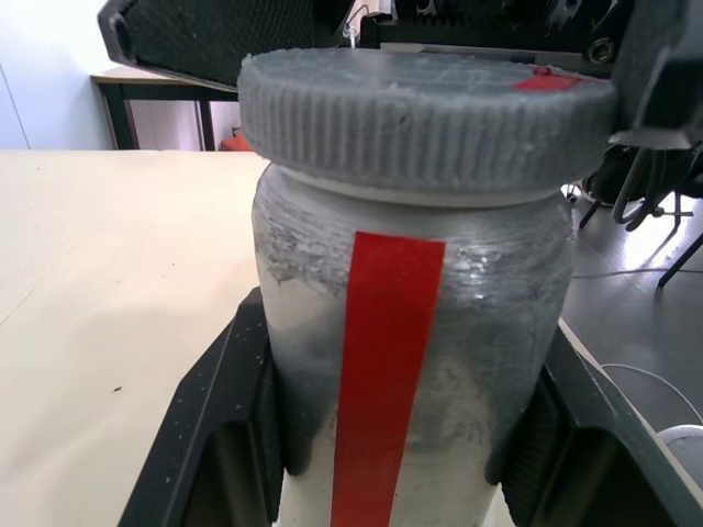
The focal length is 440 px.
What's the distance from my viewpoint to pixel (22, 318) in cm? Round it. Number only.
25
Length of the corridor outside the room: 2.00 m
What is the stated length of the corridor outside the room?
2.00 m
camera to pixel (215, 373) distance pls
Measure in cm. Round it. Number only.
6
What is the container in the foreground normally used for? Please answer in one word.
Storage
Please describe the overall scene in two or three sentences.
A container with a ridged grey lid and a vertical red strip on its front is positioned between dark gripper fingers. A pale tabletop extends to the left, with a dark-framed table behind it. On the right, a grey floor, cables and dark furniture legs are visible in the background.
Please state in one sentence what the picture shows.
The picture shows a close view of a grey-lidded container with a red strip, situated between dark gripper fingers beside a pale tabletop.
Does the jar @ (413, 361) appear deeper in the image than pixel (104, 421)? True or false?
False.
